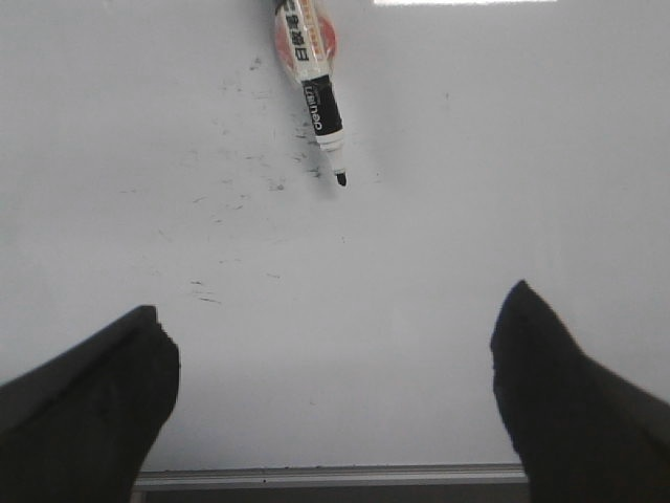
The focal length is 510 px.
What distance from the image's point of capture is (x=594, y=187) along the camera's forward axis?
0.291 metres

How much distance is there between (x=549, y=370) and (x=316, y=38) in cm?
19.3

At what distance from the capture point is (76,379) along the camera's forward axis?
80 mm

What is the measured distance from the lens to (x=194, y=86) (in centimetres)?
27.1

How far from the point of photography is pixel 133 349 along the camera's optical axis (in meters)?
0.097

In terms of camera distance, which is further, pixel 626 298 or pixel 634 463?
pixel 626 298

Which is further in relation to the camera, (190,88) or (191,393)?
(191,393)

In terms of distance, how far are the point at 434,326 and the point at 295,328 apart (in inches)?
3.49

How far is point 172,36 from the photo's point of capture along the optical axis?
262 millimetres

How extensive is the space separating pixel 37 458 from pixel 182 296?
254mm

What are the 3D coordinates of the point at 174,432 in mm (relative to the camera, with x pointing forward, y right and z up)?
(361, -113, -142)

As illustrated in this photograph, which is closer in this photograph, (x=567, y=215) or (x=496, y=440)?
(x=567, y=215)

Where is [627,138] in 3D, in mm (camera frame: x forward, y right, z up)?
(281, 158, 48)

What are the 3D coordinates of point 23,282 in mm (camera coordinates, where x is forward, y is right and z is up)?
(315, -190, -33)

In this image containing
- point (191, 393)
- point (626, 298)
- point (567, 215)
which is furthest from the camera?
point (191, 393)

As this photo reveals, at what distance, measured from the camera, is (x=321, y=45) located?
0.795ft

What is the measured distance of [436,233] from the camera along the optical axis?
0.302 metres

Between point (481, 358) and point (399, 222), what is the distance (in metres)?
0.112

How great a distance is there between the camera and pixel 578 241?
0.997 feet

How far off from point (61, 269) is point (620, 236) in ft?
1.091

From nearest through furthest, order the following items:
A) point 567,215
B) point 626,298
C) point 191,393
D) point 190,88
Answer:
point 190,88, point 567,215, point 626,298, point 191,393

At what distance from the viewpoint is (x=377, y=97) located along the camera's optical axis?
0.273 meters

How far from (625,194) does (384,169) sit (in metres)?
0.137
